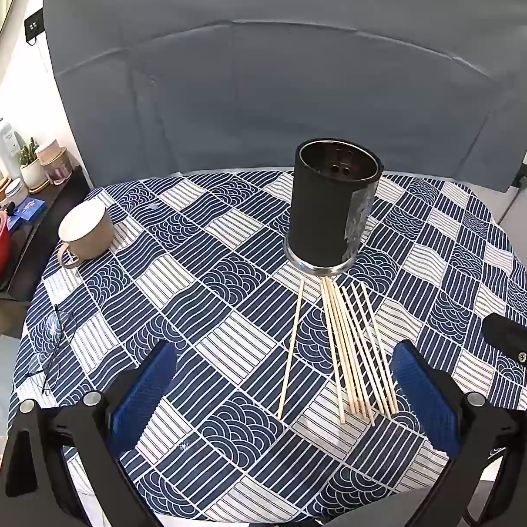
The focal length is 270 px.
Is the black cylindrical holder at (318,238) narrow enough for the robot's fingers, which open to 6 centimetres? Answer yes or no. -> no
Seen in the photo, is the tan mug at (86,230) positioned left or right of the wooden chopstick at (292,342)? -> left
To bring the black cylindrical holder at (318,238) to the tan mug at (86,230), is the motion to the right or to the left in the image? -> left
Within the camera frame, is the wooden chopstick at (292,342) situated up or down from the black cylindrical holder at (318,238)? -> down
